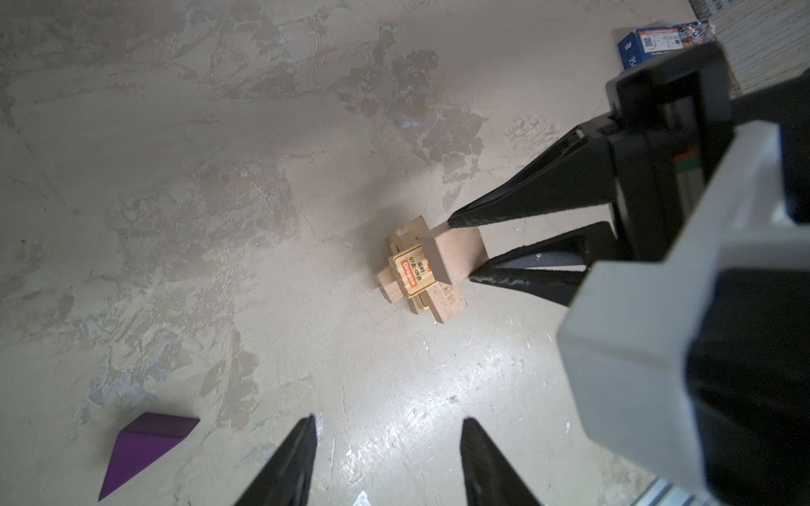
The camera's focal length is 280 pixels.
Input: How broad is the plain wood block near (x=454, y=246) in centimetres?
Output: Around 3.3 cm, I'd say.
